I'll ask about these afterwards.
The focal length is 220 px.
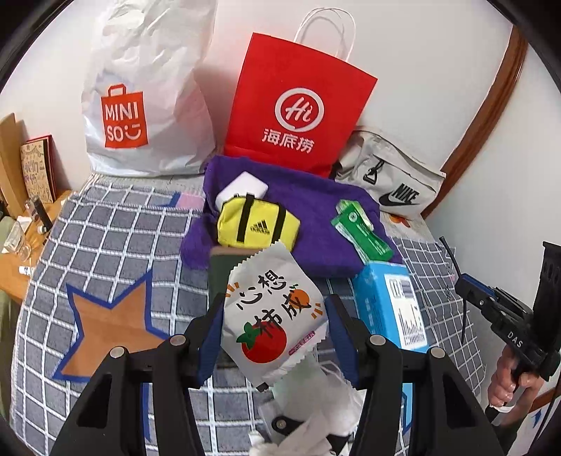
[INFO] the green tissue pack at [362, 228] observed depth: 369 mm
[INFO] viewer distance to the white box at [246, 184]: 329 mm
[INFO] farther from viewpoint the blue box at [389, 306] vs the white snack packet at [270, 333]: The blue box
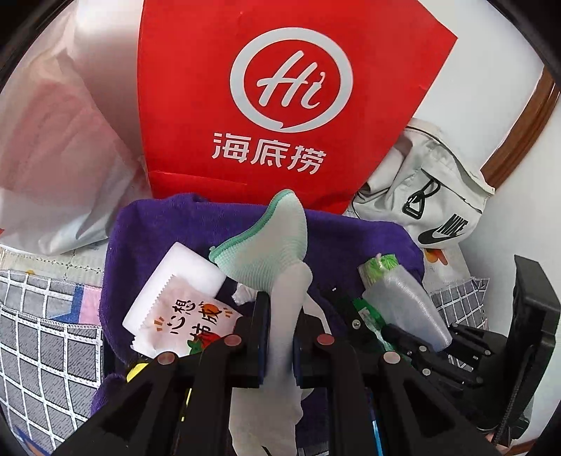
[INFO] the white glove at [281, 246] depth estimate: 132 mm
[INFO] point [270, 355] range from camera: 88 mm
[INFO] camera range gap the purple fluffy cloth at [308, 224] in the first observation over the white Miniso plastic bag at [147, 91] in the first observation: 188 mm
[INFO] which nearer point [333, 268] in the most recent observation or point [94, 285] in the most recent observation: Point [94, 285] in the most recent observation
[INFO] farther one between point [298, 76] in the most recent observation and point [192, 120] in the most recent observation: Point [192, 120] in the most recent observation
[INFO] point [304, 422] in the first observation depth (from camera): 165 mm
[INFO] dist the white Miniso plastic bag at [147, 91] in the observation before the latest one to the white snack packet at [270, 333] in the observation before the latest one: 300 mm
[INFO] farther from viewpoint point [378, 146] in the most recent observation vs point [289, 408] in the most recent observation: Point [378, 146] in the most recent observation
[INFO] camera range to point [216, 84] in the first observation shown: 342 mm
